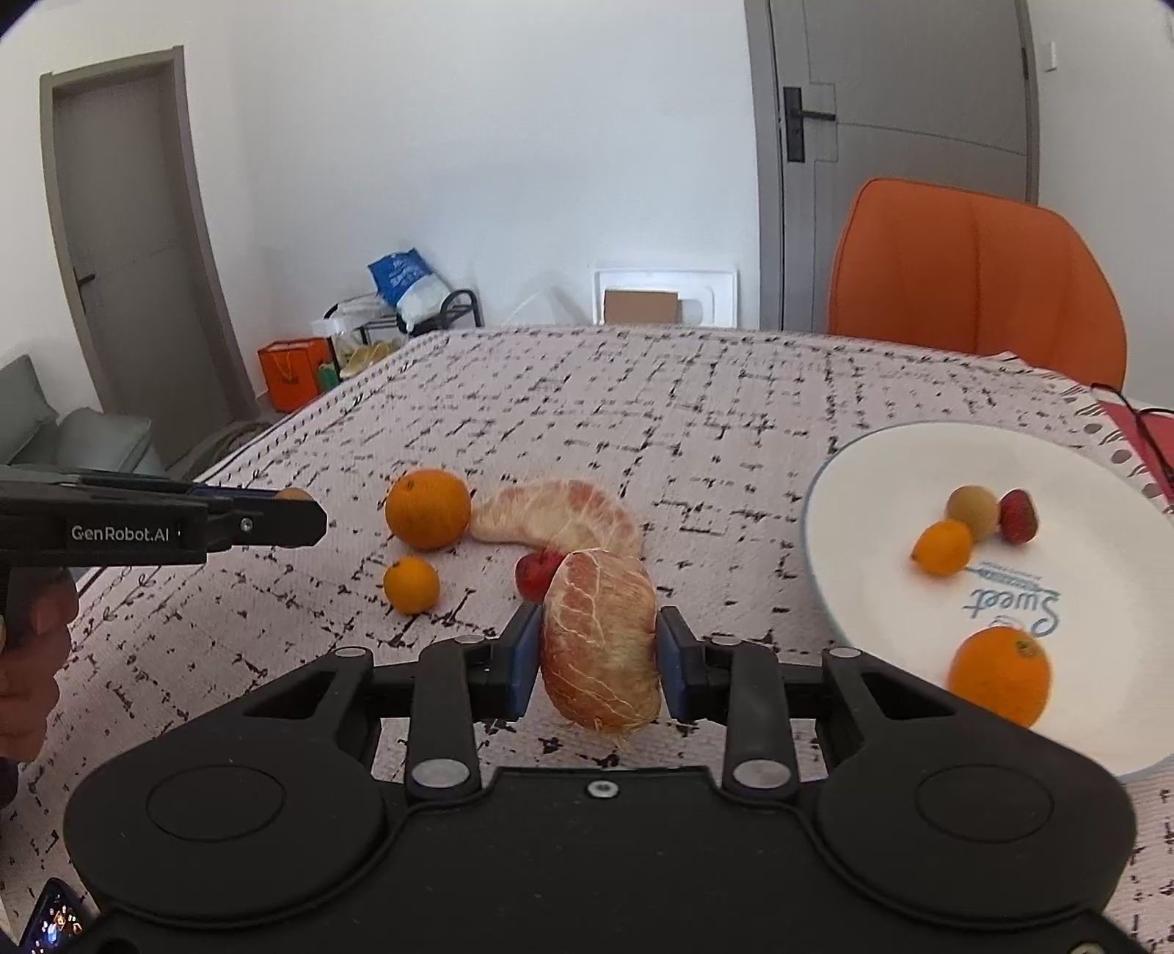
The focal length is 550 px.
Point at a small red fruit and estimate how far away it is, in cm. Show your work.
Location: (534, 574)
Edge pixels: (521, 598), (545, 550)
Apparent size = √((545 - 521)² + (598 - 550)²) = 54 px
Real size ≈ 2.2 cm
Distance from the camera = focal length × real size / apparent size = 550 × 2.2 / 54 = 22.4 cm
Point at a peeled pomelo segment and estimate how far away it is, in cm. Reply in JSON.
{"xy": [599, 646], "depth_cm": 12.1}
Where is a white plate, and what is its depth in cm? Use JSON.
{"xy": [866, 556], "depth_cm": 20.9}
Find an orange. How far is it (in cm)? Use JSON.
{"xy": [999, 675], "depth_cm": 12.7}
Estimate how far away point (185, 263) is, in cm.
186.2
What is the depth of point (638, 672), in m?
0.119
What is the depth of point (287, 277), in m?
2.096
